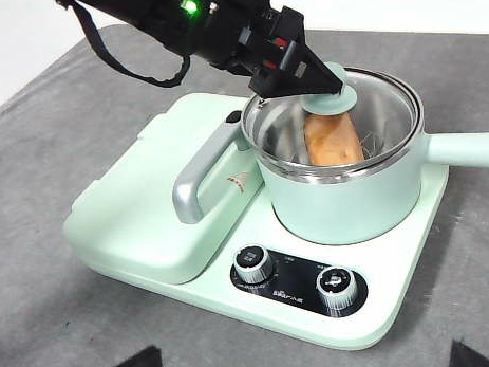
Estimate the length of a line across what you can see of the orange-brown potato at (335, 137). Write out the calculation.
Real size ≈ 4.6 cm
Endpoints: (305, 142), (357, 135)
Size in the image = √((357 - 305)² + (142 - 135)²) = 52 px
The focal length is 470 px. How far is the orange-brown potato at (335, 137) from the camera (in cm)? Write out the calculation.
Distance = focal length × real size / size in the image = 470 × 4.6 / 52 = 41.6 cm
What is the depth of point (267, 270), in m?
0.43
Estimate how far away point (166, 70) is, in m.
0.85
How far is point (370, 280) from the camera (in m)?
0.42
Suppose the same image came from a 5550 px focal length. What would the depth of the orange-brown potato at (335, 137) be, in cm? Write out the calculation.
Distance = focal length × real size / size in the image = 5550 × 4.6 / 52 = 491.0 cm
